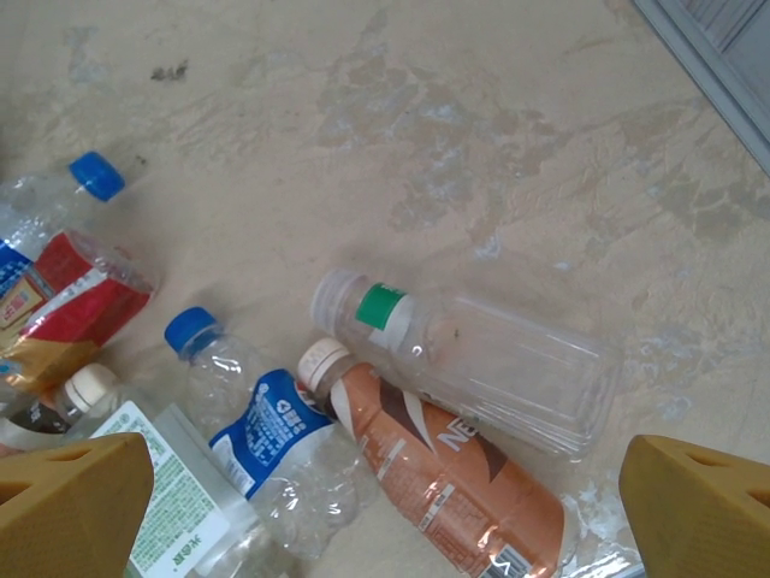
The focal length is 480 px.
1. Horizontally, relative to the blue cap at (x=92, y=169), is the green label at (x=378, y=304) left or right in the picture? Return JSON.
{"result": "right"}
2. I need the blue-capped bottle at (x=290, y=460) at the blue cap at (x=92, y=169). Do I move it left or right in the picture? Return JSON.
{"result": "left"}
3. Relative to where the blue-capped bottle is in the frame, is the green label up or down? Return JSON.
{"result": "up"}
